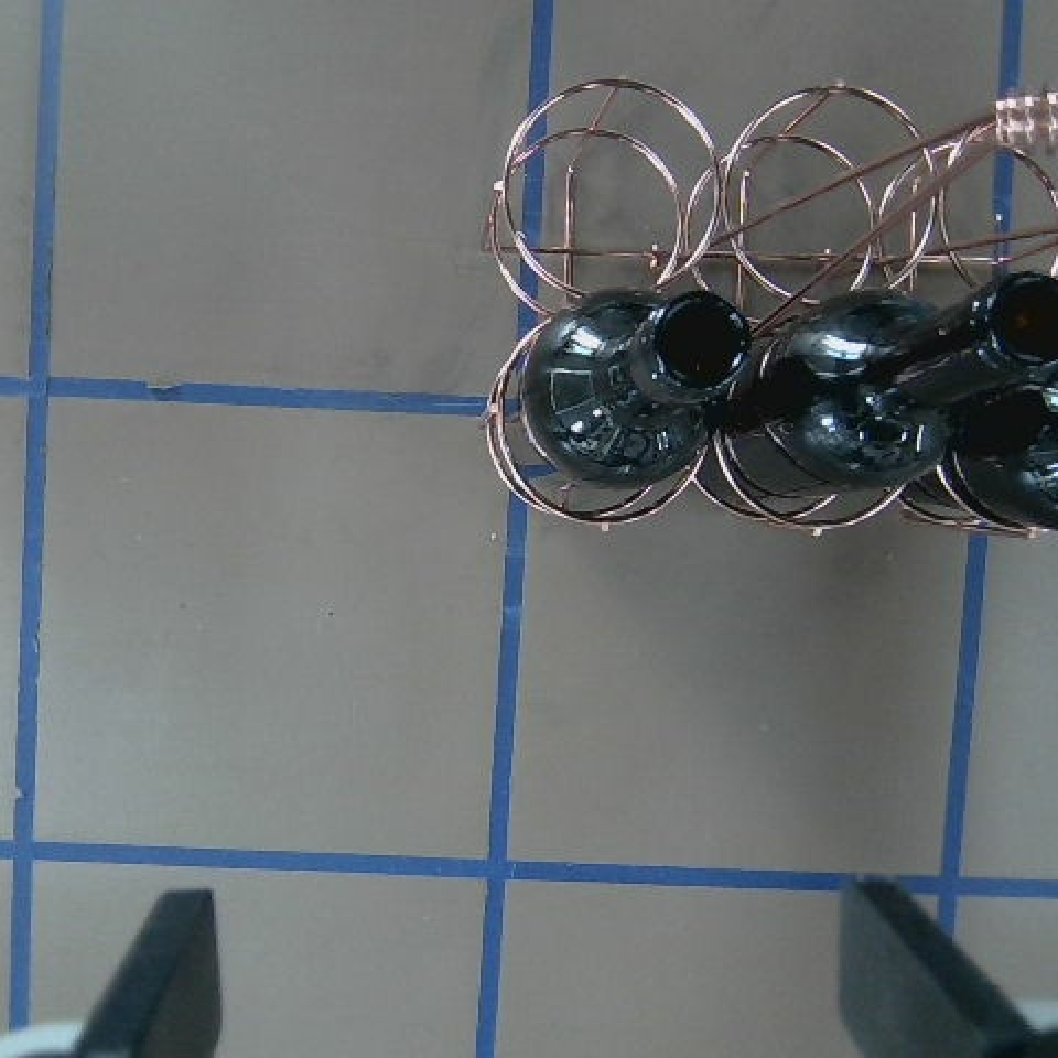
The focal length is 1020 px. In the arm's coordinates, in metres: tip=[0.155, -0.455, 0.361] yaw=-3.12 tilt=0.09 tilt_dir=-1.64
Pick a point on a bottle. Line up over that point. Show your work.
Bottle: pixel (605, 428)
Going straight down, the gripper lands at: (467, 639)
Error right in the image ≈ 0.044 m
Error up in the image ≈ 0.091 m
Image right, in the arm's axes = (cos(yaw), sin(yaw)) = (cos(-3.12), sin(-3.12)) = (-1.000, -0.022)
Image up, in the arm's axes = (-sin(yaw), cos(yaw)) = (0.022, -1.000)
Move = error right × image right + error up × image up = 0.044 × (-1.000, -0.022) + 0.091 × (0.022, -1.000) = (-0.042, -0.092) m
Goal = tip + move = (0.155, -0.455) + (-0.042, -0.092) = (0.113, -0.547) m
Distance to move = √((-0.042)² + (-0.092)²) = 0.101 m
Lined up to begin with (within 0.02 m)? 0.101 ≥ 0.02, so no
